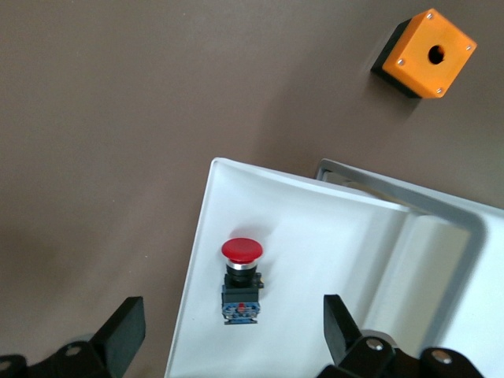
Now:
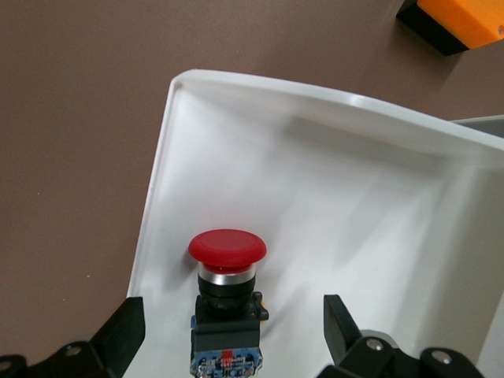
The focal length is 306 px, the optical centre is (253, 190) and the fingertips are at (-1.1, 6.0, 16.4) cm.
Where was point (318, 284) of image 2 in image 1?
[295, 268]
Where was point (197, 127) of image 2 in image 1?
[226, 183]
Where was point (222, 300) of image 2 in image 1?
[239, 277]
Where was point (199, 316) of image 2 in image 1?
[226, 285]
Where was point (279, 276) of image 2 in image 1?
[272, 264]
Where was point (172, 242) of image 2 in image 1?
[212, 244]
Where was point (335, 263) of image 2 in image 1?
[306, 257]
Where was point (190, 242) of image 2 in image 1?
[221, 246]
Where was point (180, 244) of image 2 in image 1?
[216, 246]
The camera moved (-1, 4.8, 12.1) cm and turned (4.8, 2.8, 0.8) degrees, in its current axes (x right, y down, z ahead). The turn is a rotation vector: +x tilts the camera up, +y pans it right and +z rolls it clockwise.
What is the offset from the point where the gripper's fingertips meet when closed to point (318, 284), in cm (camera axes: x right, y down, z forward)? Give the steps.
Same point in image 1: (295, 268)
Lens distortion: small
With the camera's turn undone = (295, 268) rotated by (-4.8, -2.8, -0.8) degrees = (282, 295)
Parallax in x = 282 - 318 = -36 px
Pixels from centre = 282 - 253 = 29 px
Depth = (focal length × move right - pixels from centre × move ahead) / parallax = (306 × (-1) - 29 × 12.1) / (-36) = (-306 - 350.9) / (-36) = -656.9 / (-36) = 18.2 cm
Right of the camera = (x - centre x) × depth / focal length = (318 - 253) × 18.2 / 306 = 3.9 cm
Down from the camera = (y - centre y) × depth / focal length = (284 - 190) × 18.2 / 306 = 5.6 cm
From the fingertips = (right, down, depth) - fingertips = (3.9, 5.6, 18.2) - (-1.1, 6.0, 16.4) = (5.0, -0.4, 1.8) cm
Between the fingers? no
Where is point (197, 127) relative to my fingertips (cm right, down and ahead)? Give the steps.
Same point in image 1: (226, 183)
Lens distortion: small
With the camera's turn undone = (226, 183) rotated by (-4.8, -2.8, -0.8) degrees = (211, 209)
Parallax in y = 209 - 127 = 82 px
Pixels from centre = 209 - 190 = 19 px
Depth = (focal length × move down - pixels from centre × move ahead) / parallax = (306 × 4.8 - 19 × 12.1) / 82 = (1468.8 - 229.9) / 82 = 1238.9 / 82 = 15.1 cm
Right of the camera = (x - centre x) × depth / focal length = (197 - 253) × 15.1 / 306 = -2.8 cm
Down from the camera = (y - centre y) × depth / focal length = (127 - 190) × 15.1 / 306 = -3.1 cm
From the fingertips = (right, down, depth) - fingertips = (-2.8, -3.1, 15.1) - (-1.1, 6.0, 16.4) = (-1.7, -9.1, -1.3) cm
Between the fingers? no
